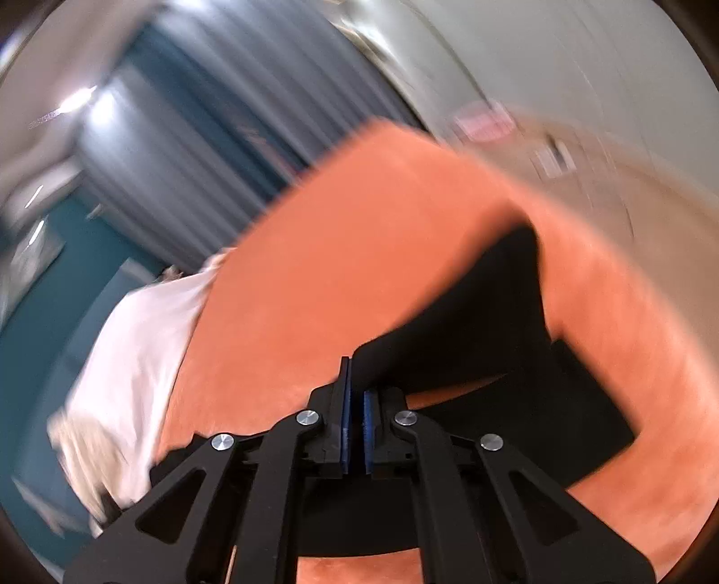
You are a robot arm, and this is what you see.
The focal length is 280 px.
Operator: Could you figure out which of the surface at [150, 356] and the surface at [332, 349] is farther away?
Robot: Of the surface at [150, 356] and the surface at [332, 349], the one sitting further away is the surface at [150, 356].
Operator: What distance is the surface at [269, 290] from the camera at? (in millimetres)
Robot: Seen from the camera, the surface at [269, 290] lies at a depth of 731 mm.
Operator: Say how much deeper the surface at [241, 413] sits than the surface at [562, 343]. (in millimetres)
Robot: Relative to the camera, the surface at [241, 413] is deeper than the surface at [562, 343] by 249 mm.
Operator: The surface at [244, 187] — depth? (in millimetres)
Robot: Judging by eye, the surface at [244, 187] is 1800 mm from the camera.
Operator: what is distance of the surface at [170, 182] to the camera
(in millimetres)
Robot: Looking through the camera, the surface at [170, 182] is about 1678 mm away.
